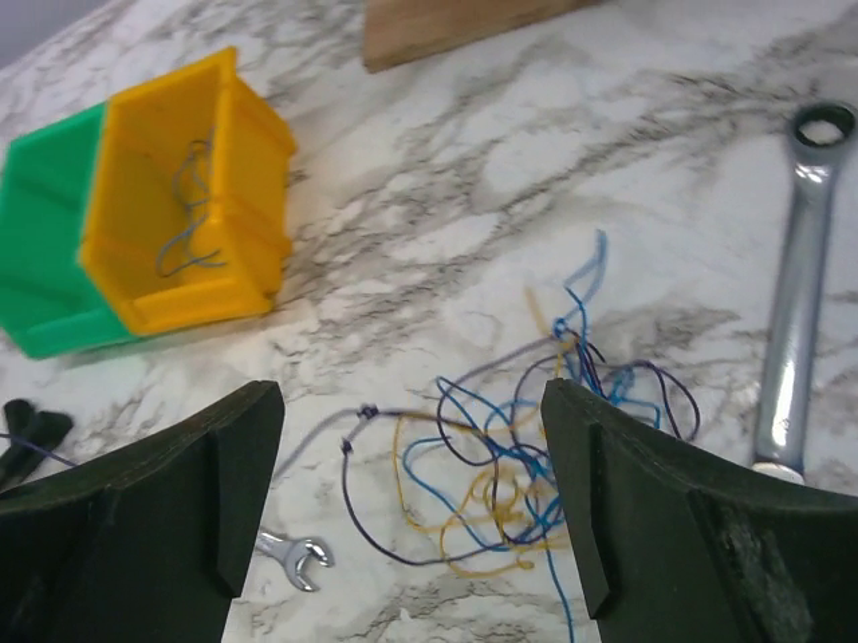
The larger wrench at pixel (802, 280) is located 8 inches from the end effector's fingertips.
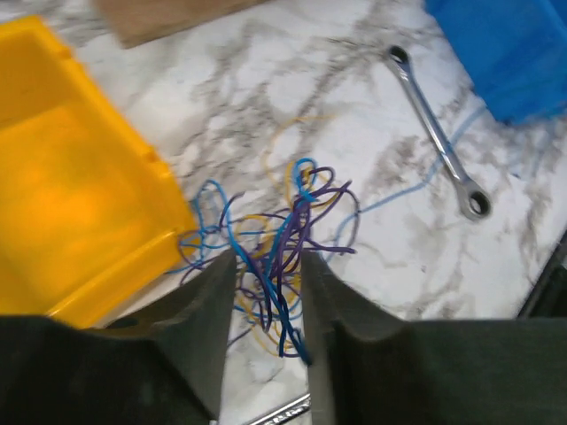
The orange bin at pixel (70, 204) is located 8 inches from the end effector's fingertips.
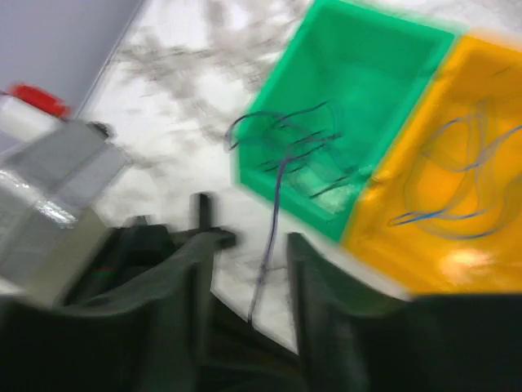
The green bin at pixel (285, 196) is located 6 inches from the end effector's fingertips.
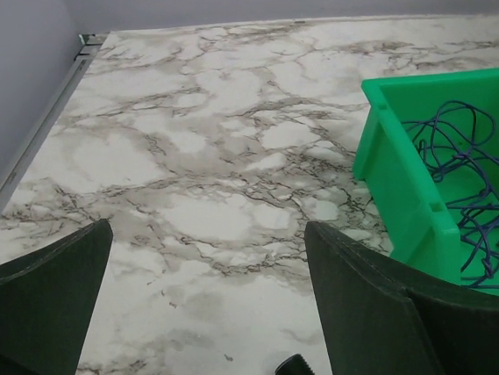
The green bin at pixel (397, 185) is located 6 inches from the end effector's fingertips.
